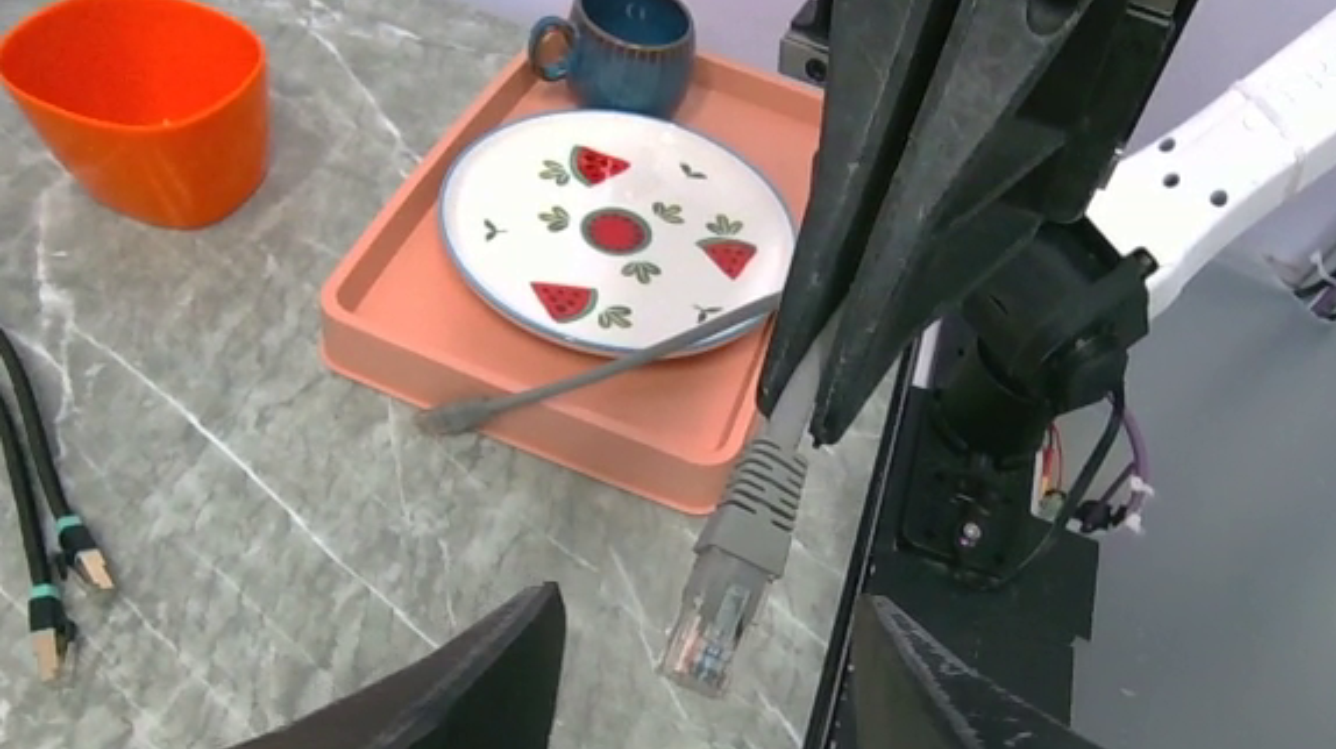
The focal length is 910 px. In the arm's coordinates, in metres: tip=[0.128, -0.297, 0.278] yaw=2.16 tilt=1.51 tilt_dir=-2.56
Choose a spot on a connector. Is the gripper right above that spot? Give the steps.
Connector: at (741, 547)
Spot straight below the gripper: (705, 613)
Gap right in the picture ≈ 0.004 m
Gap up in the picture ≈ 0.006 m
Picture right, in the arm's axes = (cos(yaw), sin(yaw)) = (cos(2.16), sin(2.16)) = (-0.556, 0.831)
Picture up, in the arm's axes = (-sin(yaw), cos(yaw)) = (-0.831, -0.556)
Move = gap right × picture right + gap up × picture up = 0.004 × (-0.556, 0.831) + 0.006 × (-0.831, -0.556) = (-0.007, 0.000) m
Target = tip + move = (0.128, -0.297) + (-0.007, 0.000) = (0.121, -0.297) m
Length of the move = √((-0.007)² + 0.000²) = 0.007 m
Lined up (within 0.02 m)? 0.007 < 0.02, so yes
